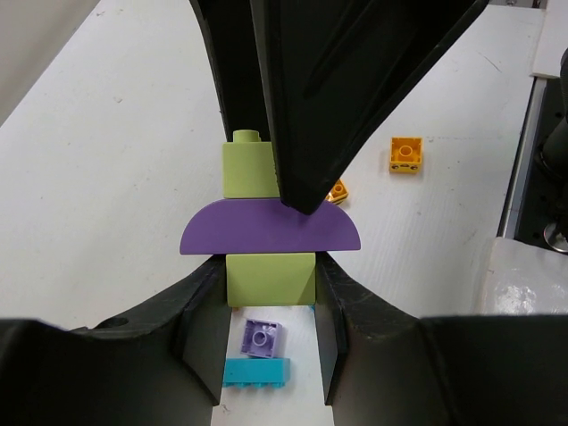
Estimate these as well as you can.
Depth reading at pixel (x=129, y=236)?
(1) 19.7 centimeters (2) 28.5 centimeters (3) 41.2 centimeters
Answer:
(3) 41.2 centimeters
Say whether pixel (x=355, y=307) is located less than 20 centimeters from the camera that shot this.
(1) No (2) Yes
Answer:
(2) Yes
Guess how far pixel (x=31, y=213) is from the lens.
(1) 45.6 centimeters (2) 21.9 centimeters
Answer:
(1) 45.6 centimeters
Is pixel (x=3, y=119) farther from the camera than pixel (x=518, y=309), or is it the other way around?
(1) pixel (x=3, y=119) (2) pixel (x=518, y=309)
Answer:
(1) pixel (x=3, y=119)
Find which of pixel (x=338, y=406) and pixel (x=423, y=249) lies farther from the camera.
(1) pixel (x=338, y=406) (2) pixel (x=423, y=249)
Answer:
(2) pixel (x=423, y=249)
Compute the norm of the vector from pixel (x=423, y=249) to pixel (x=355, y=307).
(1) 13.5 centimeters (2) 28.3 centimeters (3) 19.6 centimeters (4) 9.3 centimeters
Answer:
(2) 28.3 centimeters
